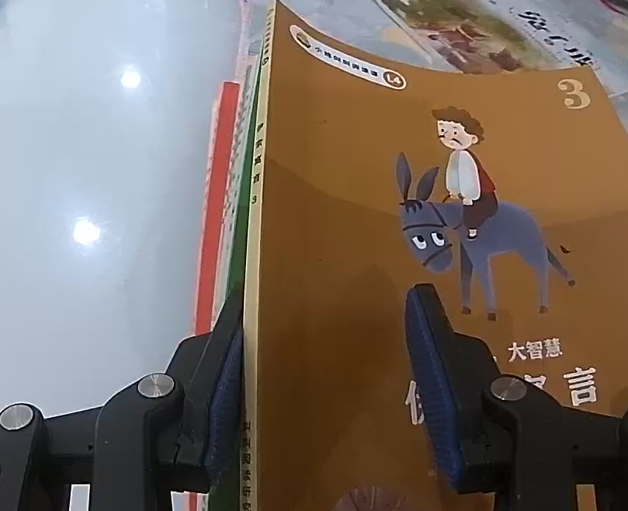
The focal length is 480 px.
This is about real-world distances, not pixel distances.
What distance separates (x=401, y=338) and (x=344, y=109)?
0.270 feet

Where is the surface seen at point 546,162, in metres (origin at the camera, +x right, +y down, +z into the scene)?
(0.095, -0.035, 0.176)

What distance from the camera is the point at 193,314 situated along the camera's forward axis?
0.669 ft

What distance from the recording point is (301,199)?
0.135m

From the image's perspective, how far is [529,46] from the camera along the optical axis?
350mm

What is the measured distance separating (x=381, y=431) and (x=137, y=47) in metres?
0.281

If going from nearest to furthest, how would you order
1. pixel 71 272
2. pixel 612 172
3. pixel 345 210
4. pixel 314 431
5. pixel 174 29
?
1. pixel 314 431
2. pixel 345 210
3. pixel 612 172
4. pixel 71 272
5. pixel 174 29

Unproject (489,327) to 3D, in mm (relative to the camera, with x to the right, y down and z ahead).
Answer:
(55, 24, 144)

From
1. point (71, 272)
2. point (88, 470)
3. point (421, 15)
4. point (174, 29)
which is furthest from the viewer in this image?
point (421, 15)

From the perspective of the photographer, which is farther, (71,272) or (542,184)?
(71,272)

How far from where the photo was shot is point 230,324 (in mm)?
103

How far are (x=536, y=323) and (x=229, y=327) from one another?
102 millimetres

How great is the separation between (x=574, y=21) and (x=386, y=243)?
1.459ft

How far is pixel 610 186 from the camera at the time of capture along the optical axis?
0.165m

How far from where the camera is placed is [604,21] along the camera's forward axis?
1.426ft

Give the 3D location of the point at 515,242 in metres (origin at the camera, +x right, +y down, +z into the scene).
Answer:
(0.072, -0.003, 0.160)

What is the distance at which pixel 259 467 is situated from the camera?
0.298 feet

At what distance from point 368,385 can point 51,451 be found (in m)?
0.077

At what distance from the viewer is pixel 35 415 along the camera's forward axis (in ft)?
0.237

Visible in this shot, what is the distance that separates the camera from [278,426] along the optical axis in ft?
0.339

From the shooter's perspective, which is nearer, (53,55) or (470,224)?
(470,224)

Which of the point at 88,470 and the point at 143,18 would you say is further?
the point at 143,18

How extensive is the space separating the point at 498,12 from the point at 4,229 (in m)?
0.426
